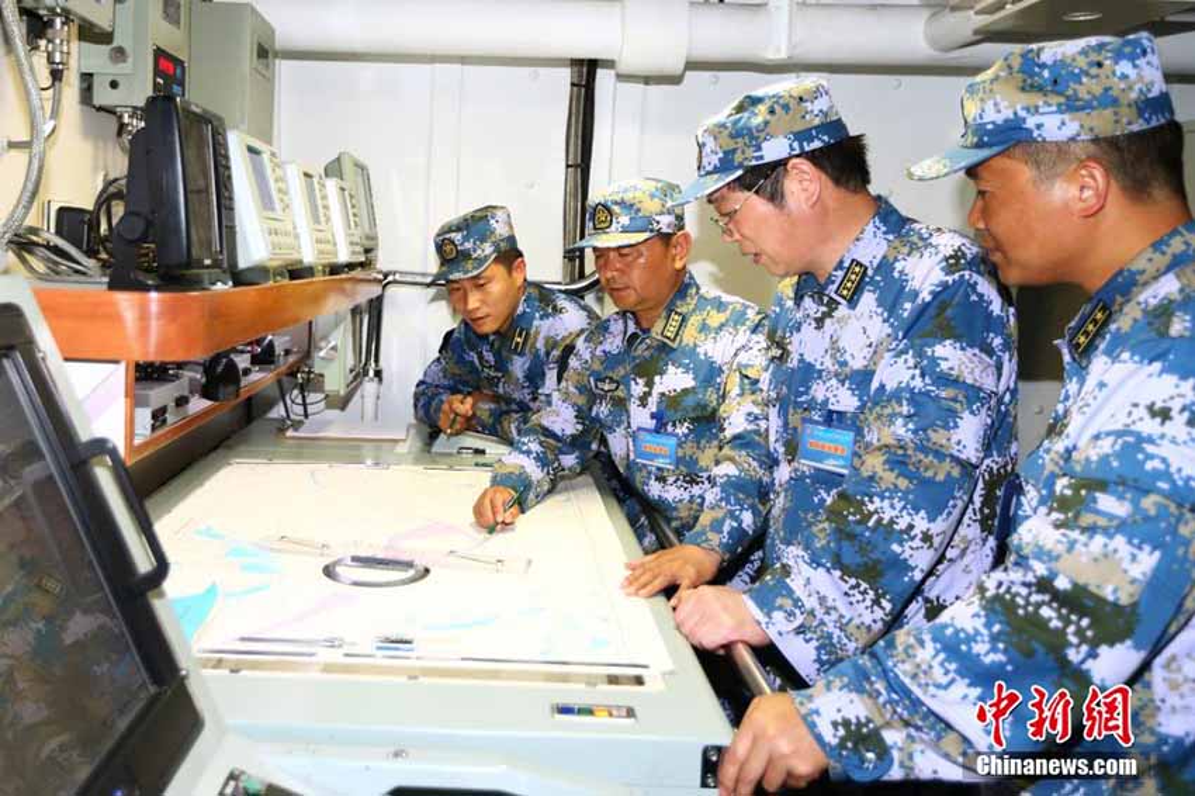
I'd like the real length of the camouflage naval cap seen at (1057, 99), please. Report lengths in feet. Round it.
around 1 ft
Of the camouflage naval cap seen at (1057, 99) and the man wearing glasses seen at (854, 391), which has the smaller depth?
the camouflage naval cap
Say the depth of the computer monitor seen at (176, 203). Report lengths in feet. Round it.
around 6 ft
